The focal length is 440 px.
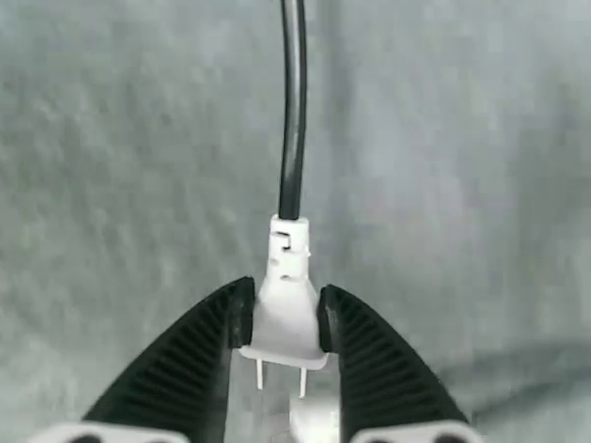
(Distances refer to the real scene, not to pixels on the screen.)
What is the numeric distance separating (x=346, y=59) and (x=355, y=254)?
63 mm

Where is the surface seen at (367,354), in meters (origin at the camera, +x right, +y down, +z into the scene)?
(0.016, 0.030, 0.098)

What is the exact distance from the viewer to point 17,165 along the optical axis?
135 mm

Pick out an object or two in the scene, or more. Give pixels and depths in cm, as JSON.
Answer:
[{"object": "two-prong plug", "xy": [286, 328], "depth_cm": 11.7}]

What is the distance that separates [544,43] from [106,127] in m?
0.124

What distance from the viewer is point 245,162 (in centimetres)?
13.4

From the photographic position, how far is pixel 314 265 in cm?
15.1

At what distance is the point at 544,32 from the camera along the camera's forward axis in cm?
11.7

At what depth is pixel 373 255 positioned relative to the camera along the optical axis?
0.149m

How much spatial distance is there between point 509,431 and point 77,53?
0.223 m

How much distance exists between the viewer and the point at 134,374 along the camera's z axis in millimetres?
88

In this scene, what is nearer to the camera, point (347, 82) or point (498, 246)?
point (347, 82)

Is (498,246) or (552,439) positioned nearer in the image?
(498,246)

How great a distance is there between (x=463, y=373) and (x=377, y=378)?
0.347 feet

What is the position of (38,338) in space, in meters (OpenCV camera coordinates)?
(-0.095, 0.043, 0.166)

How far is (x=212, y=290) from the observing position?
15.6cm

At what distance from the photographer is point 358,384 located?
0.090m
